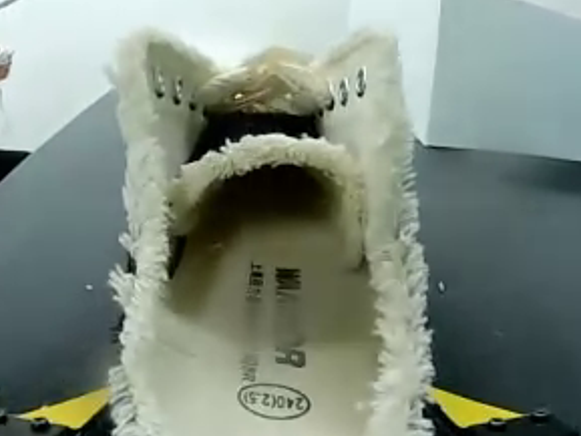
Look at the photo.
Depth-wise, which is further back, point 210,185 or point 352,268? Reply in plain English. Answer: Point 352,268 is deeper.
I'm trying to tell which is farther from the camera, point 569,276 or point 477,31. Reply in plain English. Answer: Point 477,31, by depth.
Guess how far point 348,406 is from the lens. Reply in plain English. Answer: Roughly 0.093 m.
